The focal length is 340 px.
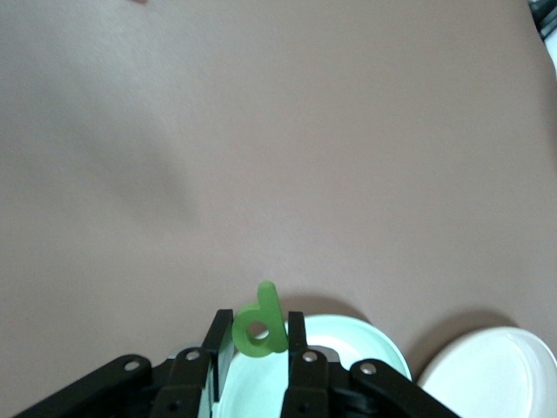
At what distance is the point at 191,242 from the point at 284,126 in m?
0.122

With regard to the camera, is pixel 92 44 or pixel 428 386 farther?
pixel 428 386

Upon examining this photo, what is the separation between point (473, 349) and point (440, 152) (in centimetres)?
20.5

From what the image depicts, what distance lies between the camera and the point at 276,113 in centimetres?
27.9

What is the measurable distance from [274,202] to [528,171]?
11.11 inches

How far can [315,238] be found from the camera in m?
0.299

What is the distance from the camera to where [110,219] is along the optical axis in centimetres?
25.3

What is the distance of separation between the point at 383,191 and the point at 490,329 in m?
0.184

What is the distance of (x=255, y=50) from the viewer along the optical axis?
269 millimetres

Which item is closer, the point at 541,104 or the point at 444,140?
the point at 444,140

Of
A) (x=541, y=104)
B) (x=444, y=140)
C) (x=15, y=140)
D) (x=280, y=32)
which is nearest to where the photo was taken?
(x=15, y=140)

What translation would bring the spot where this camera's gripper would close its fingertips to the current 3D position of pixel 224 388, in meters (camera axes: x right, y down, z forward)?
(-0.035, 0.080, 0.107)

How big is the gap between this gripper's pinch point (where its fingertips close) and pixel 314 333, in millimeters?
142

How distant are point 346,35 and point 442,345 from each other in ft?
1.045

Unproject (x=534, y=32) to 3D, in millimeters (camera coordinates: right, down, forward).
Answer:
(258, -183, 342)

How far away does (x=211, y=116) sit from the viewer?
0.265 metres

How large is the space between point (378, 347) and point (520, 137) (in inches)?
10.33

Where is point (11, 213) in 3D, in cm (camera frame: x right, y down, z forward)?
(-19.0, 0.1, 23.5)

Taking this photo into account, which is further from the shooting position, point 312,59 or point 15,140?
point 312,59

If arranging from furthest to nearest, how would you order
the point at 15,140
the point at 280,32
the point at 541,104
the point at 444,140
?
the point at 541,104
the point at 444,140
the point at 280,32
the point at 15,140

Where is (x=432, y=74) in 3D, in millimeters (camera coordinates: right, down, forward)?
(143, -130, 315)

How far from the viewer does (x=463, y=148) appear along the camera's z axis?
0.333 meters

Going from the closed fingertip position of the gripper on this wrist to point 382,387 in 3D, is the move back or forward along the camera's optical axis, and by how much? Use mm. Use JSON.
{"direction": "back", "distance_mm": 64}

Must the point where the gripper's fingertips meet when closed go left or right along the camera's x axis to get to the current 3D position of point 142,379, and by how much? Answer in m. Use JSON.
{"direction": "left", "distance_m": 0.034}

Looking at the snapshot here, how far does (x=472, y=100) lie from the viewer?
0.330 meters

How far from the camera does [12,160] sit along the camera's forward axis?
0.232 m

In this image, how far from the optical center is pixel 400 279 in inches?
12.91
